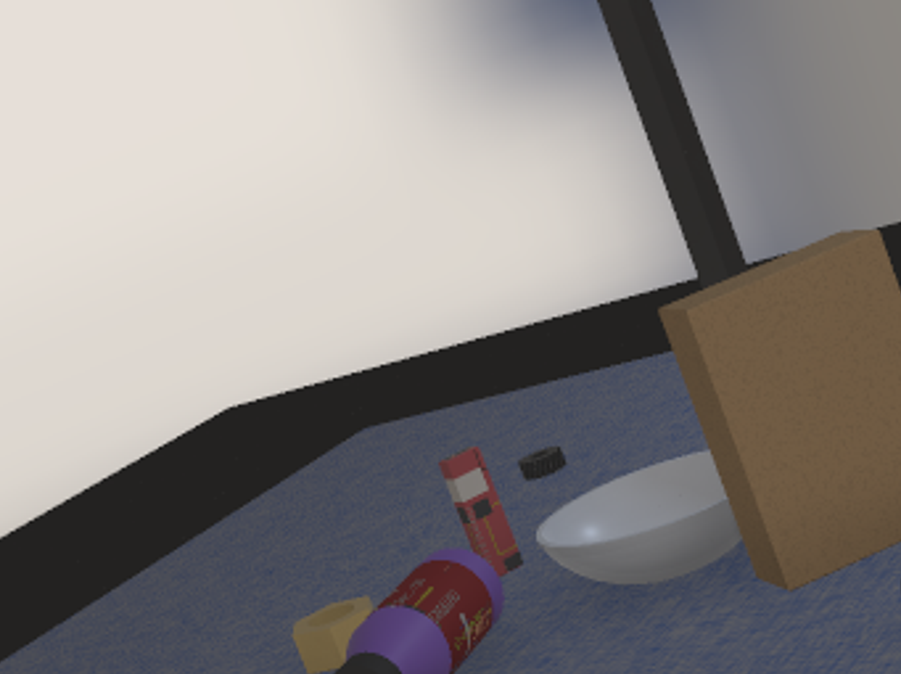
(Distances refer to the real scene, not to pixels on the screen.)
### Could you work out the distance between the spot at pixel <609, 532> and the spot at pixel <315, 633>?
145 millimetres.

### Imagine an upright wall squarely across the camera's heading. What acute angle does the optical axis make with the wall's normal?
8 degrees.

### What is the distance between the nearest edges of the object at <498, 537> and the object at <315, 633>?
61 millimetres.

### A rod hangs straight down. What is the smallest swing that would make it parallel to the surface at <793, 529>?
0 degrees.

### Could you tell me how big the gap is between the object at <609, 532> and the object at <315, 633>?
90 millimetres.

